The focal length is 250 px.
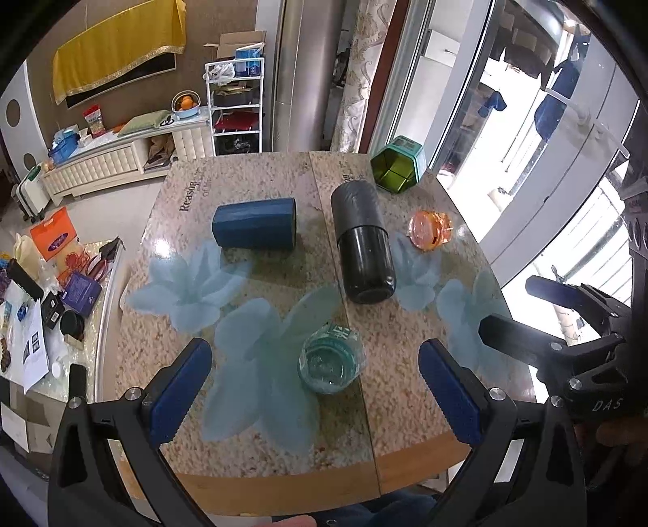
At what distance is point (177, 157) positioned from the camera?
4.774 ft

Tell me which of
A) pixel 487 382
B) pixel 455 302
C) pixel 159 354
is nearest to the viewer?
pixel 159 354

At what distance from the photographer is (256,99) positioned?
1170 mm

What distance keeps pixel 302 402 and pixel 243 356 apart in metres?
0.09

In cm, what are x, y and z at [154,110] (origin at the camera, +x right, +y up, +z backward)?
(-122.0, 118.0, -126.0)

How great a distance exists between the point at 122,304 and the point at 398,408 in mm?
873

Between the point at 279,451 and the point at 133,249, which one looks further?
the point at 133,249

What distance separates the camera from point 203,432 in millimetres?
221

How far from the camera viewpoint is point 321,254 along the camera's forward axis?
38.1 cm

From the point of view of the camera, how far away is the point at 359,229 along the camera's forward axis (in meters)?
0.33

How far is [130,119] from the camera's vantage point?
123.9 cm

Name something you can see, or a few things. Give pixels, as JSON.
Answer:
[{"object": "clear green-tinted bottle-like cup", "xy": [331, 358]}, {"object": "cluttered side table", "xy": [48, 300]}]

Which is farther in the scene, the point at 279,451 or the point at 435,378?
the point at 279,451

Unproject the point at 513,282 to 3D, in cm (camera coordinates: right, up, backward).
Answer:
(67.4, -4.6, -66.5)

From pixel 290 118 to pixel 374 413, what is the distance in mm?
1521

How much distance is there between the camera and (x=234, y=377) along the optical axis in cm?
26.6

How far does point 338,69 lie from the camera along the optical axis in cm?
122.9

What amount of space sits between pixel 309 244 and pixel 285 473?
0.33 m
